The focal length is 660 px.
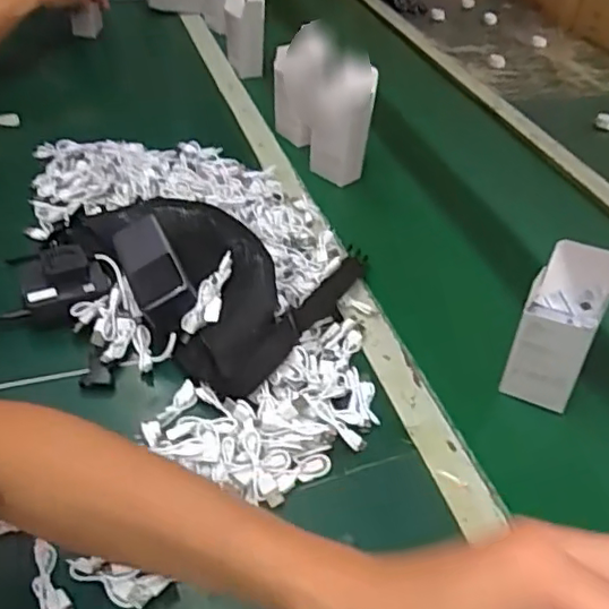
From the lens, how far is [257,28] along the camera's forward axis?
1.088 meters

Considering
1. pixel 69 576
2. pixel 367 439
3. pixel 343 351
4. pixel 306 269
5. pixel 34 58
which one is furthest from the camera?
pixel 34 58

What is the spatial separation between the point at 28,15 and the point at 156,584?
3.071ft

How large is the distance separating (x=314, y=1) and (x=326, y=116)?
0.651 metres

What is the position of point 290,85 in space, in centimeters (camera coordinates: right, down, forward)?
(-1.9, -29.5, 89.7)

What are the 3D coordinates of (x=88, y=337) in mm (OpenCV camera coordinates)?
(-208, 32, 638)

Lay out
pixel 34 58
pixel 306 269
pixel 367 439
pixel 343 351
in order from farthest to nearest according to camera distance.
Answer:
pixel 34 58 → pixel 306 269 → pixel 343 351 → pixel 367 439

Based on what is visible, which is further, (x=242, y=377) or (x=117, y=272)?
(x=117, y=272)

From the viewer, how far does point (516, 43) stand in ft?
4.389

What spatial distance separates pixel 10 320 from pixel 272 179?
359mm

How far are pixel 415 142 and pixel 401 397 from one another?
454 mm

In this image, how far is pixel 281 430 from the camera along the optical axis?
543 millimetres

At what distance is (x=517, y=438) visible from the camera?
640mm

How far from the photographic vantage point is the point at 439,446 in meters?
0.572

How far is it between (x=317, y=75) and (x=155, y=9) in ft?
1.930

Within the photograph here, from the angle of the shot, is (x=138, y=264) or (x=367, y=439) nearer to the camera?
(x=367, y=439)

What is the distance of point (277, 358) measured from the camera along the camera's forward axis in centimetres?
58.9

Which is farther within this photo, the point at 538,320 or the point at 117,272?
the point at 117,272

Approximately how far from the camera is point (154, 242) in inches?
25.82

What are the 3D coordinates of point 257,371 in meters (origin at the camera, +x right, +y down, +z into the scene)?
(-0.041, 0.060, 0.582)

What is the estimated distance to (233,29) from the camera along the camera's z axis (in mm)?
1092

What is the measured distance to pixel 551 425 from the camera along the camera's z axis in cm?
62.4

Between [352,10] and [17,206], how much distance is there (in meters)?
0.793
